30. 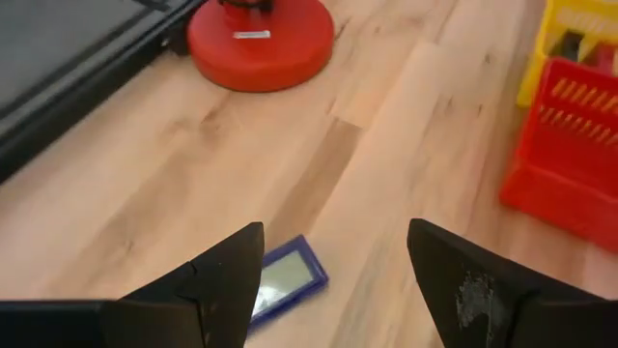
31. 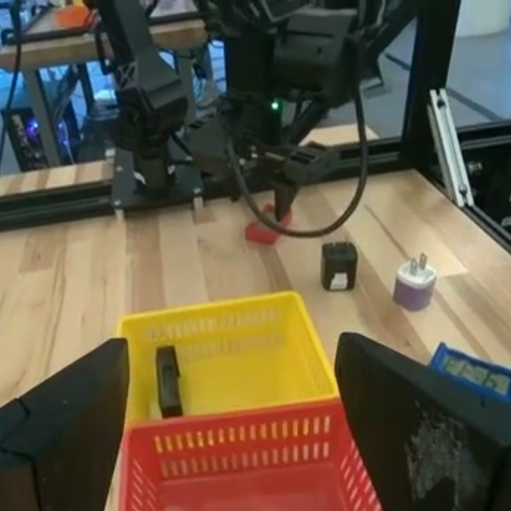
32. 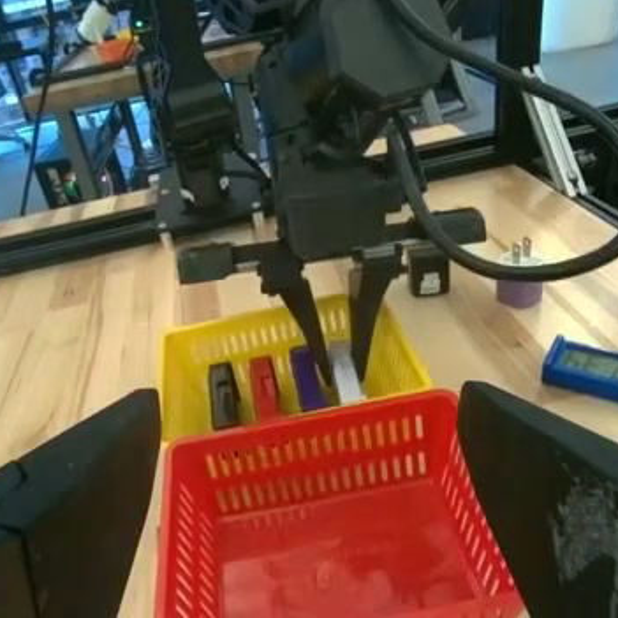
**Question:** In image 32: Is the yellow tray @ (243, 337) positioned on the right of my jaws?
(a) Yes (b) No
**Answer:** b

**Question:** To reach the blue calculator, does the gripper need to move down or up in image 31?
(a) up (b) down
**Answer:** b

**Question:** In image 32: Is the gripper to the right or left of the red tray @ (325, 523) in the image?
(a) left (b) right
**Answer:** a

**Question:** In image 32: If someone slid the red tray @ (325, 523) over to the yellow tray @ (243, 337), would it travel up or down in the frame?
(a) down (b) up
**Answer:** b

